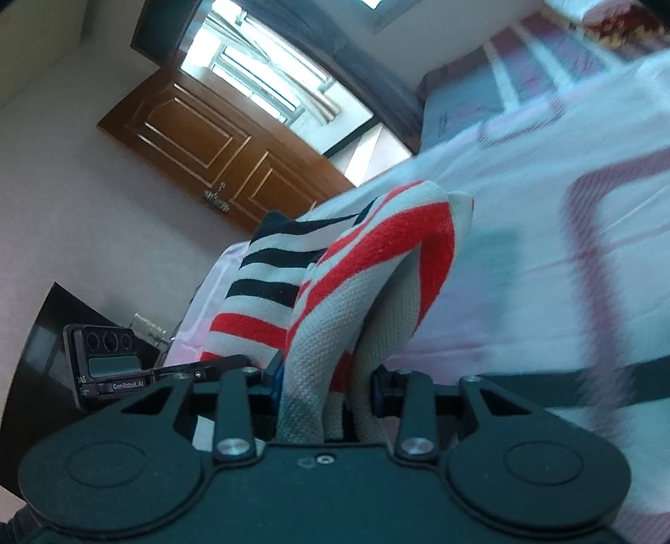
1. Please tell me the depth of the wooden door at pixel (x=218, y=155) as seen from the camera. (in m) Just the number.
1.894
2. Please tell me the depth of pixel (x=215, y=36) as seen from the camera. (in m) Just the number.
2.470
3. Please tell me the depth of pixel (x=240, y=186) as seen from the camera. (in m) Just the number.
1.972
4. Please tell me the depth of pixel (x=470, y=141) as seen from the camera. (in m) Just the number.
0.314
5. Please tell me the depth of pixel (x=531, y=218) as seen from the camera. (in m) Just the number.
0.206
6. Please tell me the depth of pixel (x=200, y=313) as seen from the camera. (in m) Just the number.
0.763
